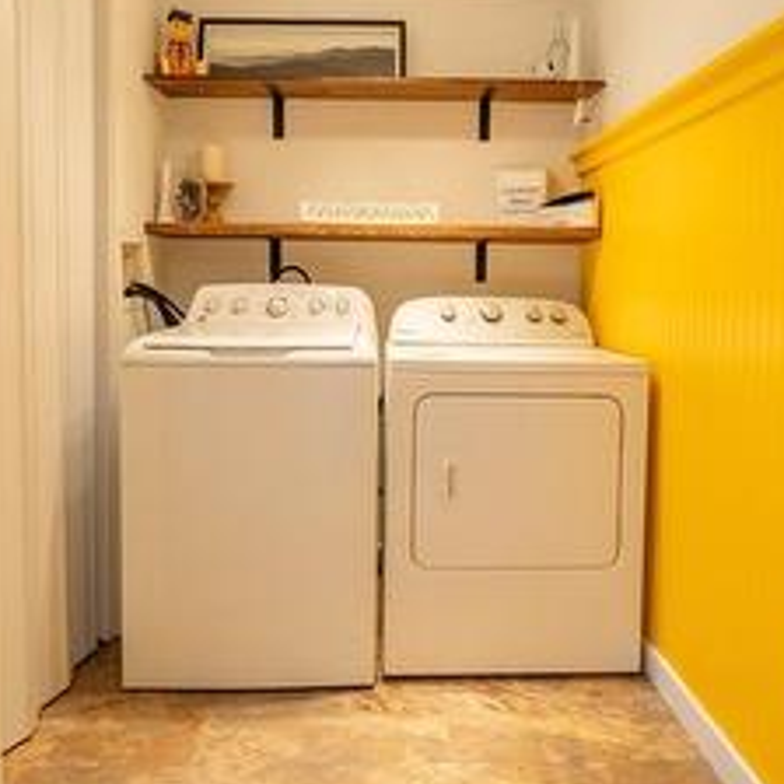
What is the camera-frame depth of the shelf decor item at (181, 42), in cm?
285.9
